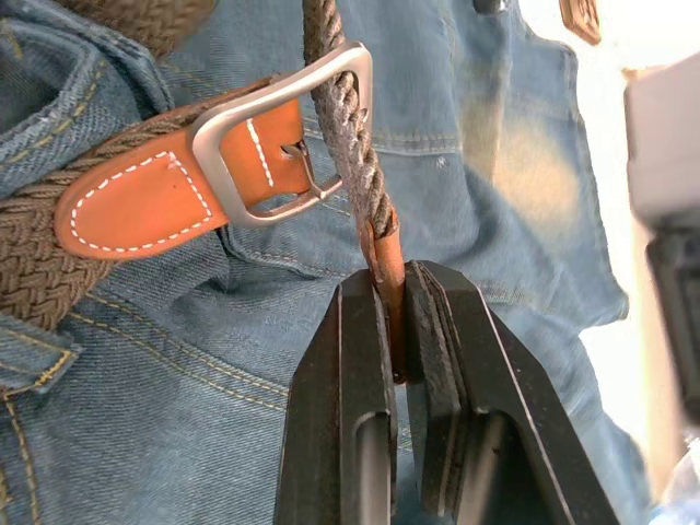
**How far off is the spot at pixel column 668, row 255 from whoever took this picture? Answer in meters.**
0.419 m or so.

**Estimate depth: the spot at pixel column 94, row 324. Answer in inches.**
Looks like 4.7 in.

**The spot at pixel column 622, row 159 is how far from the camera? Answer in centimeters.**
The depth is 45.6 cm.

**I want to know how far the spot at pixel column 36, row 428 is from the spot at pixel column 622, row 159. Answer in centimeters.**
Estimated: 53.0 cm.

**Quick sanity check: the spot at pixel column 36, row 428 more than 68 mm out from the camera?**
Yep

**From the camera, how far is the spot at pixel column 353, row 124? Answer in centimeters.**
8.9 cm from the camera.

